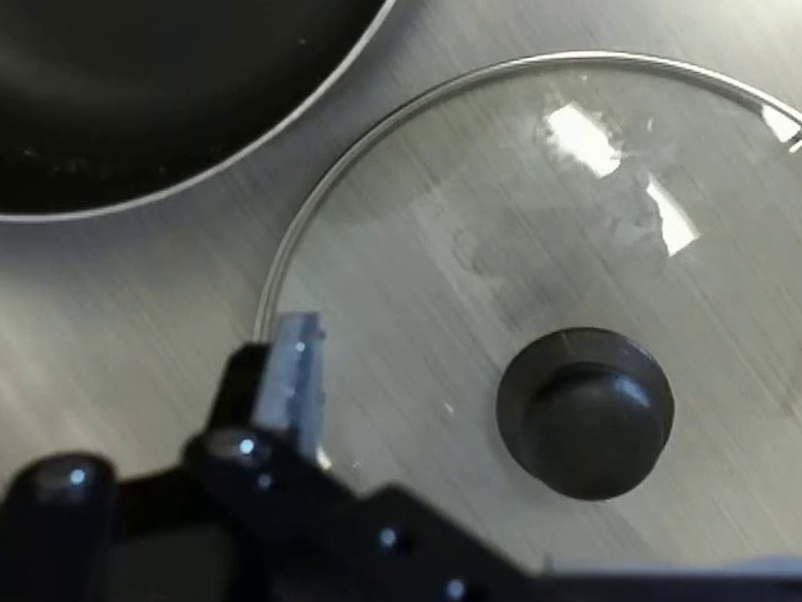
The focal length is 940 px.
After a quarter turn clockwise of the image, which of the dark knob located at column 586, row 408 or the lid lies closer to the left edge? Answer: The dark knob.
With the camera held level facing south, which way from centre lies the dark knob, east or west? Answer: West.
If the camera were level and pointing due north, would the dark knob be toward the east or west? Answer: East.
